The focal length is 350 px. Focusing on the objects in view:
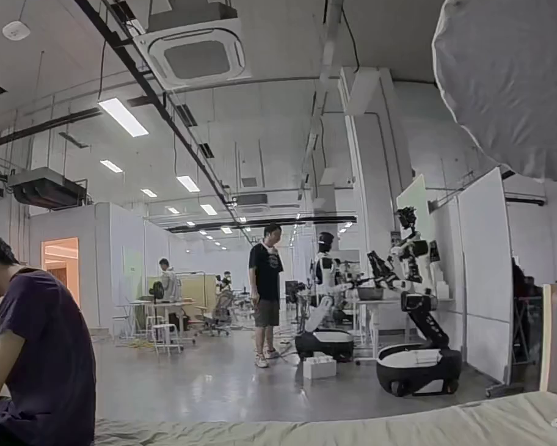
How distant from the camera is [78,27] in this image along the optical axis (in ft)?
13.818

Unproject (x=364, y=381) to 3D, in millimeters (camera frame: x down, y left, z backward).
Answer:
(1444, -870, -3035)

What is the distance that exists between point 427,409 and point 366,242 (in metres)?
4.040

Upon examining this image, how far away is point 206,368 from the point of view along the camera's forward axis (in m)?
3.898

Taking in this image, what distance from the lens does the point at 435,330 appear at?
8.732 feet

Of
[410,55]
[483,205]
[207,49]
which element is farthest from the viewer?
[410,55]

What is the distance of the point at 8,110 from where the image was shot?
5272 mm

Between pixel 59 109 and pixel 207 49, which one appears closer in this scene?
pixel 207 49

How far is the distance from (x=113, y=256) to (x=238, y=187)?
3.415 meters

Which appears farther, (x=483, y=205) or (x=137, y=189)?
(x=137, y=189)

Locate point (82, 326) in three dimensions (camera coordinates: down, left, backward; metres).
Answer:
(0.260, 0.516, -0.785)

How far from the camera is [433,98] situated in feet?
22.883

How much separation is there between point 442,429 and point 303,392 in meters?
2.233

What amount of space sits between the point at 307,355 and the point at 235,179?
5499 millimetres

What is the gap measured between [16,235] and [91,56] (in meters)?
4.385

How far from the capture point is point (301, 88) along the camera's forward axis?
6836 millimetres

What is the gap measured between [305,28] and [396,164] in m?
2.843

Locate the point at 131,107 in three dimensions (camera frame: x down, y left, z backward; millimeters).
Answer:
(-1767, 2025, -4653)

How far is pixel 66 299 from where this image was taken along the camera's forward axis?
76.6cm

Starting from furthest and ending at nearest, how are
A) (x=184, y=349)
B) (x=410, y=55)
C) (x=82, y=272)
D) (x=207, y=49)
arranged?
(x=82, y=272)
(x=410, y=55)
(x=184, y=349)
(x=207, y=49)

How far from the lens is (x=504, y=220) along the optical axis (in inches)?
99.11

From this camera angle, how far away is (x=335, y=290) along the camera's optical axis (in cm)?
396.9

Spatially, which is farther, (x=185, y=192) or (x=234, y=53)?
(x=185, y=192)
